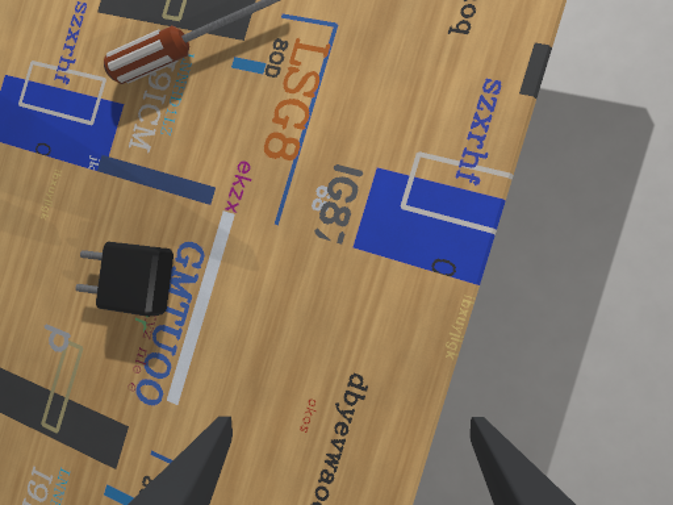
**The gripper needs to line up with the screwdriver seen at (163, 48); what side-to-side move does that take? Measure in inches.**
Left 4 inches

**which direction should the robot hand go, and how much, to face the plug seen at (132, 278) straight on
Measure in inches.**
Left 4 inches; up 1 inch

**Need to align with the surface at (385, 182): what's my horizontal and vertical correction? Measure in inches.**
Right 1 inch; up 3 inches

**Tell me how far the end effector's fingertips are from the surface at (376, 350). Measure in inches.**
3 inches

